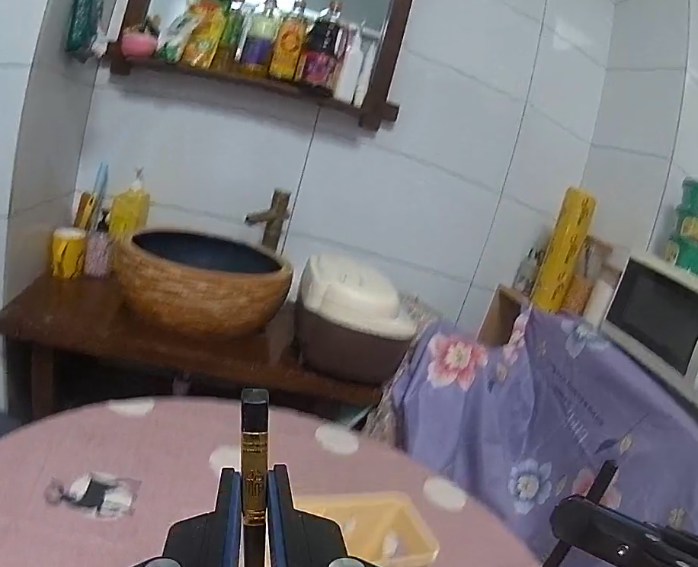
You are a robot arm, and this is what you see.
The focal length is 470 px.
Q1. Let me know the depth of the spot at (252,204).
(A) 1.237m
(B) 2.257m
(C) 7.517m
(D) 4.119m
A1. A

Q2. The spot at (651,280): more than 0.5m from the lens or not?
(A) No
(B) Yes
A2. B

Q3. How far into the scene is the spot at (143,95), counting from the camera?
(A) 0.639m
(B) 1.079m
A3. B

